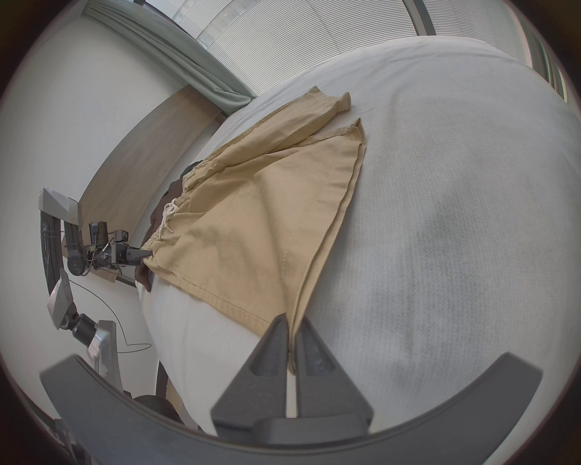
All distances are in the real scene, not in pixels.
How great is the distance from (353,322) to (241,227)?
0.150 meters

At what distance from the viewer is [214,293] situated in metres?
0.164

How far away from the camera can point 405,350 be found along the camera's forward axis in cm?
6.2

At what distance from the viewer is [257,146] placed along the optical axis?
210 mm

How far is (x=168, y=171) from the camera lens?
821mm

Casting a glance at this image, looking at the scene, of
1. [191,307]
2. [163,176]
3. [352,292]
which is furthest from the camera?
[163,176]

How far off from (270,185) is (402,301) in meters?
0.150

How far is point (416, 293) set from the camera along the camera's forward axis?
72mm

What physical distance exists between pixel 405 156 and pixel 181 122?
1.371 m

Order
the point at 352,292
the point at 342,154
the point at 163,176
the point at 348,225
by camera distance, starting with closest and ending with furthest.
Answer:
1. the point at 352,292
2. the point at 348,225
3. the point at 342,154
4. the point at 163,176

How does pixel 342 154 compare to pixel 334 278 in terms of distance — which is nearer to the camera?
pixel 334 278

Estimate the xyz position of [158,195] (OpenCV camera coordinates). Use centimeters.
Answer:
(-82.5, -23.6, 79.2)

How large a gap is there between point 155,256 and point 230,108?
4.202 ft

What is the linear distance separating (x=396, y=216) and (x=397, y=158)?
61mm

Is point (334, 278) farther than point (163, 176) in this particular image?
No

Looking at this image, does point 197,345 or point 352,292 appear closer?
point 352,292

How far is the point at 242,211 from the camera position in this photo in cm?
20.0

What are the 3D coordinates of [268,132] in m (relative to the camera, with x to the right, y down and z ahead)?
(-0.030, -0.147, 0.203)

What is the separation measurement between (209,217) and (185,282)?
10.9cm

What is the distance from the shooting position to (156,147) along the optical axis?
74.4 centimetres

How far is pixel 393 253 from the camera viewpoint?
91 millimetres

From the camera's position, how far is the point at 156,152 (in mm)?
748

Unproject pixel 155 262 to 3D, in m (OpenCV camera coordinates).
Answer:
(-0.293, 0.064, 0.275)
